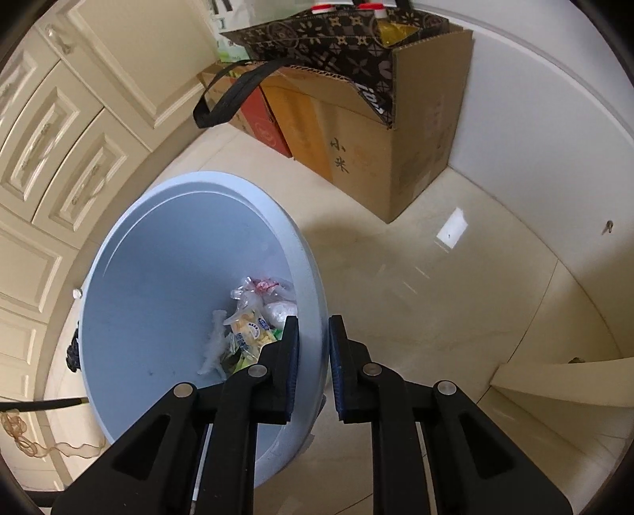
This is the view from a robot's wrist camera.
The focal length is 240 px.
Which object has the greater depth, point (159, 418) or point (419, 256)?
Point (419, 256), I'd say.

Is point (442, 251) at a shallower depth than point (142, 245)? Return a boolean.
false

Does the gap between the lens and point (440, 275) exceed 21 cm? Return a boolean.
true

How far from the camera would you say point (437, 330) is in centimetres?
30.1 cm.

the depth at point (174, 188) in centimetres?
Approximately 16.1 cm.

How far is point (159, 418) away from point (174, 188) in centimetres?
It's about 16.2 cm.

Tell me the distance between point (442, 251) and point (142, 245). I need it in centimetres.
The distance is about 38.5 cm.

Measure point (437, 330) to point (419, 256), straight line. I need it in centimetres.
Just about 11.4 cm.

